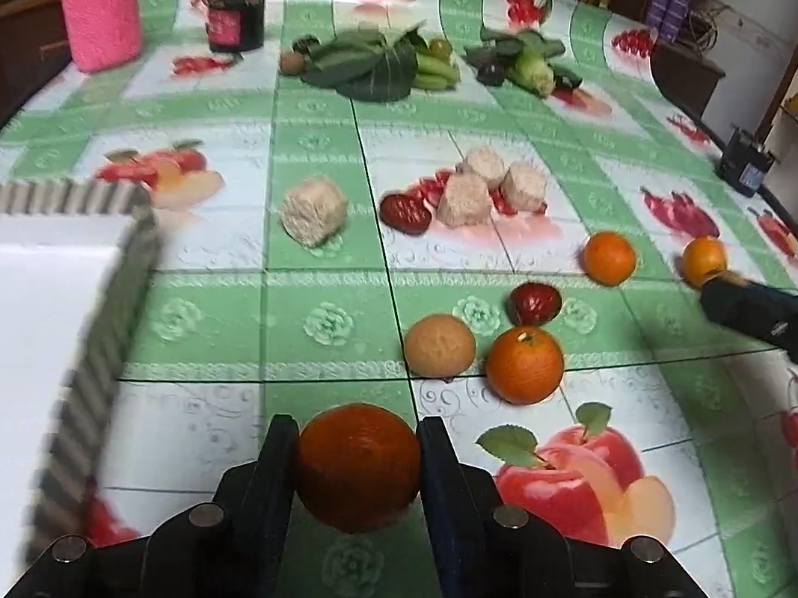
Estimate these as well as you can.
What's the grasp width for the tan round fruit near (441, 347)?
2.8 centimeters
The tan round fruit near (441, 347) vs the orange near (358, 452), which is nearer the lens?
the orange
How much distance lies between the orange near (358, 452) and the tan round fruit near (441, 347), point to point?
7.7 centimeters
